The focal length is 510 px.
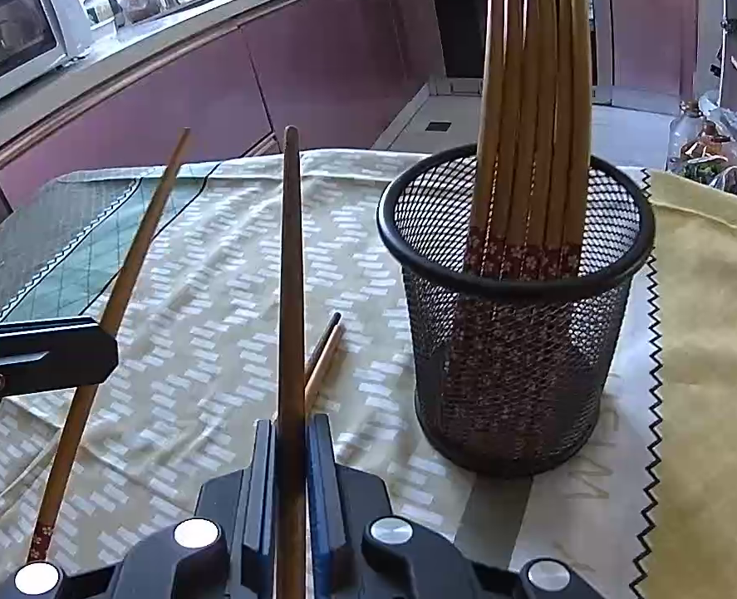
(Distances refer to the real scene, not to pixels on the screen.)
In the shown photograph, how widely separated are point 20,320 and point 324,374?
25.3 cm

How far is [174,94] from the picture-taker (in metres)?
0.94

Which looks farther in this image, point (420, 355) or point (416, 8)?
point (416, 8)

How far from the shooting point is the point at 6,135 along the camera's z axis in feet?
2.03

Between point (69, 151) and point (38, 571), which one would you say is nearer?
point (38, 571)

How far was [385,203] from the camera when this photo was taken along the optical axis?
164 millimetres

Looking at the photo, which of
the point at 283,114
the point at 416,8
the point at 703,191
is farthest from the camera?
the point at 416,8

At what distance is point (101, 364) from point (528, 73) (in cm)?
17.5

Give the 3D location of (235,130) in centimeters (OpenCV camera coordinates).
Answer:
(-30.7, -40.7, 114.1)

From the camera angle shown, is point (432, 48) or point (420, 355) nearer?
point (420, 355)

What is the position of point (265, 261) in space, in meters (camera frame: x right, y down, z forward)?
(-0.065, -0.024, 0.318)

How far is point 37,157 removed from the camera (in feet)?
2.21

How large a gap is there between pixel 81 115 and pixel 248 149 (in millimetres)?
503

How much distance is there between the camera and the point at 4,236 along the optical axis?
436 millimetres

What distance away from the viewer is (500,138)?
17.7 centimetres

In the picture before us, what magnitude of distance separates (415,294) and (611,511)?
0.11m

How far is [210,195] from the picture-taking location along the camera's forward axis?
1.323 feet

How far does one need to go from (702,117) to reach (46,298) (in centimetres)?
177.0

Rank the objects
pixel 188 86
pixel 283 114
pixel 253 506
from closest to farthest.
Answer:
pixel 253 506, pixel 188 86, pixel 283 114

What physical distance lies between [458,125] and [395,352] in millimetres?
2073

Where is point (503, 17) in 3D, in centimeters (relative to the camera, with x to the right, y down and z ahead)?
(5.5, -10.6, 16.8)

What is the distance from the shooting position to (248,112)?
46.29 inches

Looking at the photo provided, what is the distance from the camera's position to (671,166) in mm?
1222
